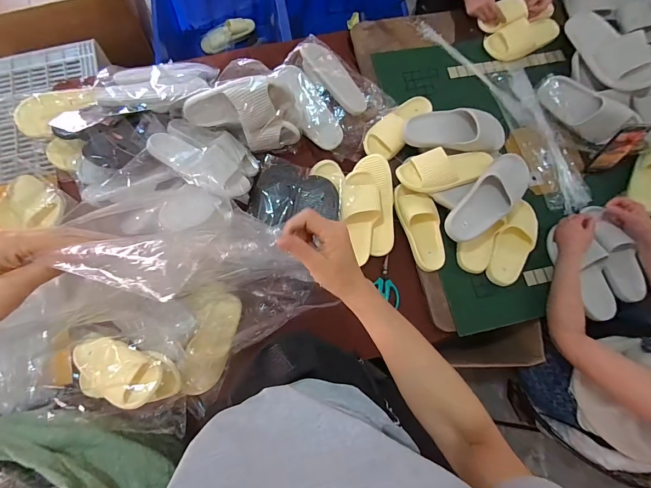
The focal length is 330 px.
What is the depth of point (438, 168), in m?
0.836
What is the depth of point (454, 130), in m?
0.860
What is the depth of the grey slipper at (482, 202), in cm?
82.5
